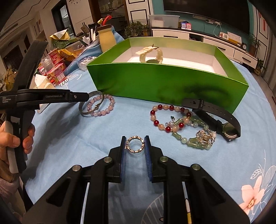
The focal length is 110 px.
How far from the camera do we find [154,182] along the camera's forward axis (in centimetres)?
6.3

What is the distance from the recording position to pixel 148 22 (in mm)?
1385

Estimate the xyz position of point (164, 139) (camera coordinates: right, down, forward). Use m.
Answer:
(0.039, 0.037, 0.138)

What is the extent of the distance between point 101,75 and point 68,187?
174 millimetres

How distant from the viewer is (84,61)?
310 millimetres

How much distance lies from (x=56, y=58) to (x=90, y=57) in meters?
0.19

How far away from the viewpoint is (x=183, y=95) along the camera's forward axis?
0.487 ft

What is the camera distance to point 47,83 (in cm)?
22.0

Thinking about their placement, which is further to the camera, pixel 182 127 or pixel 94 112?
pixel 94 112

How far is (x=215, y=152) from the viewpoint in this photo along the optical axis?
10.9 cm

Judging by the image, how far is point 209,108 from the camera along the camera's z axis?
0.383 feet

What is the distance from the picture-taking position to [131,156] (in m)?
0.13

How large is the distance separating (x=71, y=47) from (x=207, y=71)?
1.982 feet

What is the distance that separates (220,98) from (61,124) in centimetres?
29.1

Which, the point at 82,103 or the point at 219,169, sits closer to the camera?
the point at 219,169

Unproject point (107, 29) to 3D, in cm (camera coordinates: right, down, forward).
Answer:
(-11.5, -32.2, 31.0)

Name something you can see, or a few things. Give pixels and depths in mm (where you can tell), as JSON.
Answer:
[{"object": "small ridged silver ring", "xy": [135, 144]}, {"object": "open green box", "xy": [165, 85], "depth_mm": 148}]

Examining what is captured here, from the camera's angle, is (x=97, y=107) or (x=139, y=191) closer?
(x=139, y=191)
